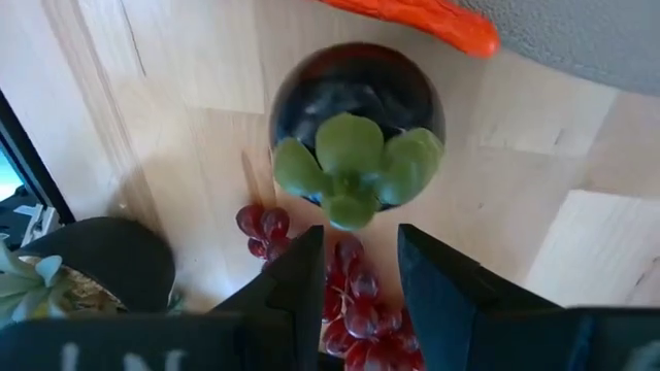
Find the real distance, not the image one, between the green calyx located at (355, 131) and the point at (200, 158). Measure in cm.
13.4
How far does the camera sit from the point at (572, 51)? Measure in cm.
11.4
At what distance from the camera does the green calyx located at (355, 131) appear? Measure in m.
0.093
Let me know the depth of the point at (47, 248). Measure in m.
0.199
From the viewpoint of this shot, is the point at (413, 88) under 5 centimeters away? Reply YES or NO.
NO
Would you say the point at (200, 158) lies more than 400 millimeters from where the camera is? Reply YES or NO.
NO
